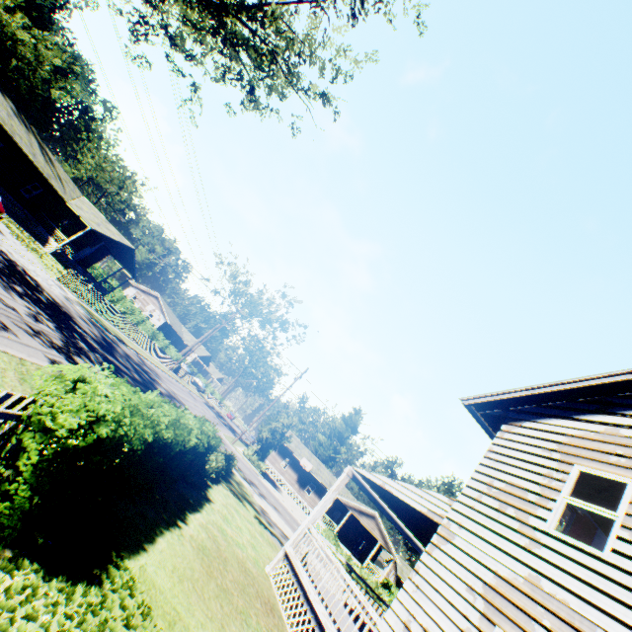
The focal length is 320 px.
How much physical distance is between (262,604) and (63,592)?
643 centimetres

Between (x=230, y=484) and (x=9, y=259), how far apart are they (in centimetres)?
1536

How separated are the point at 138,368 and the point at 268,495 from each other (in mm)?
14916

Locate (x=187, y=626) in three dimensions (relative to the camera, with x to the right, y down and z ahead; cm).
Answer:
(-210, 506, 515)

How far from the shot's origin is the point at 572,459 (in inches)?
272

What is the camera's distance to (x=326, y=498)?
11703 millimetres

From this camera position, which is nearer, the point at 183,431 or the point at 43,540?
the point at 43,540

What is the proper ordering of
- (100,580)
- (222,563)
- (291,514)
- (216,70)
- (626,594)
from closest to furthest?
1. (100,580)
2. (626,594)
3. (222,563)
4. (216,70)
5. (291,514)

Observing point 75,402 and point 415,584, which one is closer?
point 75,402

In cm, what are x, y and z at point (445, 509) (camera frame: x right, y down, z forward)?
(330, 490, 802)

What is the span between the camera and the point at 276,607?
8977 millimetres

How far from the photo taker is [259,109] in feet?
76.4

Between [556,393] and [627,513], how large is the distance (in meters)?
3.10

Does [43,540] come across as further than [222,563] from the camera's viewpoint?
No

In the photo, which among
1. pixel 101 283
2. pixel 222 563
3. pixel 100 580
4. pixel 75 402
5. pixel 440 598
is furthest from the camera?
pixel 101 283

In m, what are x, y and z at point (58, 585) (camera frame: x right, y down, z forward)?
(-3.09, 3.23, 3.80)

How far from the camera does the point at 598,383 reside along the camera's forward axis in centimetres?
734

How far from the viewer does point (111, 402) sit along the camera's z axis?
4.26m

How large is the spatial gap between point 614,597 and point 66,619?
24.8ft

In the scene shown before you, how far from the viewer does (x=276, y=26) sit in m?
16.5

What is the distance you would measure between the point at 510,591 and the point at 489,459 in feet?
9.83

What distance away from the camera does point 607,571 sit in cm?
513

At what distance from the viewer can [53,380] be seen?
13.0 ft
